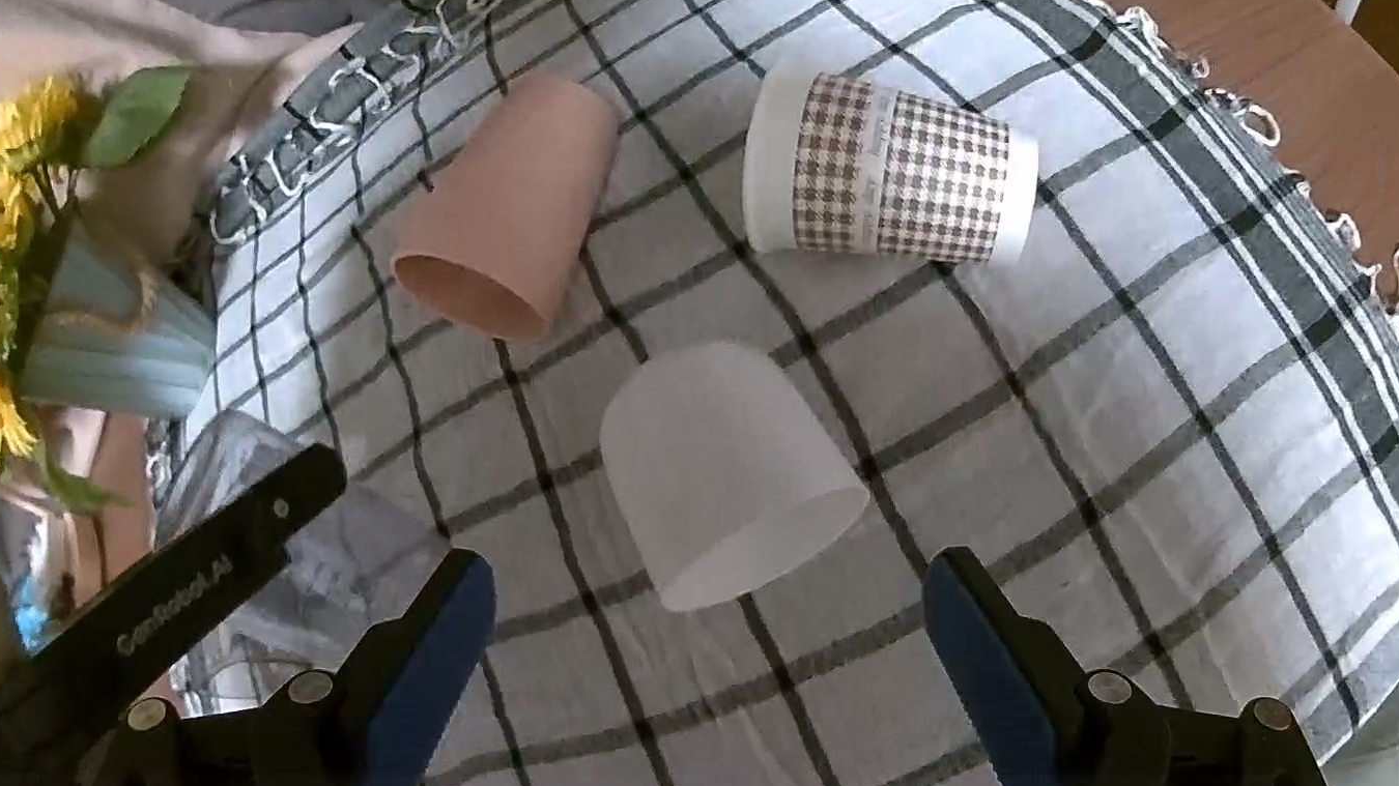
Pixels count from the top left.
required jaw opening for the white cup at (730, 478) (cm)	6.1
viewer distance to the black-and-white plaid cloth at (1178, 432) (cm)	17.7
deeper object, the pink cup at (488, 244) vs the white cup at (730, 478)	pink cup
